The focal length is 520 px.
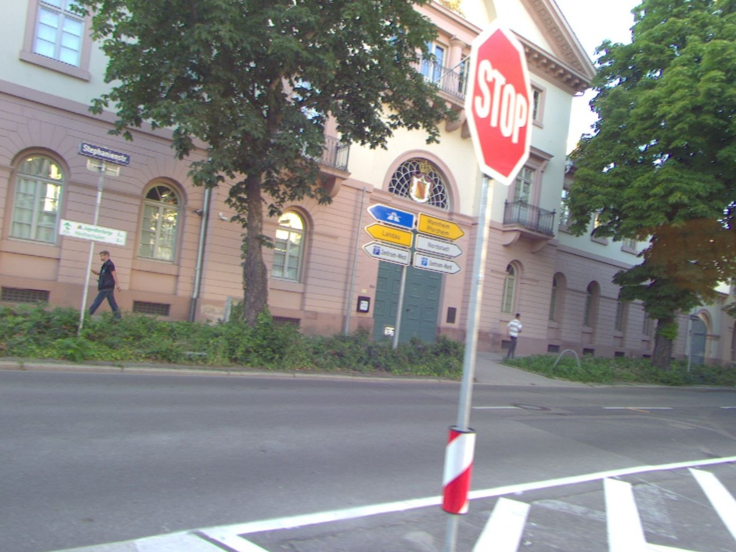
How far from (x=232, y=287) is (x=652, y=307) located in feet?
54.7

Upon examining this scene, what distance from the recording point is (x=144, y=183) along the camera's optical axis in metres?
15.6

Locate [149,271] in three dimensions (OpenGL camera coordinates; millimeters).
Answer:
(-6454, 113, -15838)

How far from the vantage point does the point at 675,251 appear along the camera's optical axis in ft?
65.4

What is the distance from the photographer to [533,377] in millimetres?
16792

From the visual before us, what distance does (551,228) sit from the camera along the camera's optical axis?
2491 centimetres

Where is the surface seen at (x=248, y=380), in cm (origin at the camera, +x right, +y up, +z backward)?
(-218, -186, -961)

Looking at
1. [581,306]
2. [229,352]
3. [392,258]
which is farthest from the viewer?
[581,306]

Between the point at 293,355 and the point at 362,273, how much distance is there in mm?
8487

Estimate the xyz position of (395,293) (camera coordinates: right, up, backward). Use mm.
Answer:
(1107, -701, -20751)

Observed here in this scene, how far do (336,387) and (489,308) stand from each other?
1413cm

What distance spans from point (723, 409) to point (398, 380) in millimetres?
9575

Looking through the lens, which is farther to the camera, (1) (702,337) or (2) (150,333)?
(1) (702,337)

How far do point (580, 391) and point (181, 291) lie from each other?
1219cm

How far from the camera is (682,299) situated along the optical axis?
20269 millimetres

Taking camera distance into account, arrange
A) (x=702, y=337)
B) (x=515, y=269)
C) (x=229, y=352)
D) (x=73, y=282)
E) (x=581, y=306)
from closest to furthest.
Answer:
(x=229, y=352)
(x=73, y=282)
(x=515, y=269)
(x=581, y=306)
(x=702, y=337)

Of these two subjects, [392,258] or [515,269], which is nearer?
[392,258]

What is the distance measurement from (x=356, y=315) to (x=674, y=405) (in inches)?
418

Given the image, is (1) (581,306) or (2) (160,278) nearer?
(2) (160,278)

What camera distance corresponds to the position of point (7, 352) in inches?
338

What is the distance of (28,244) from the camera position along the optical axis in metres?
14.3

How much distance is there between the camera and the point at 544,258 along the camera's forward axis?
24.6 meters

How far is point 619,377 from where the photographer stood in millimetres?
19541
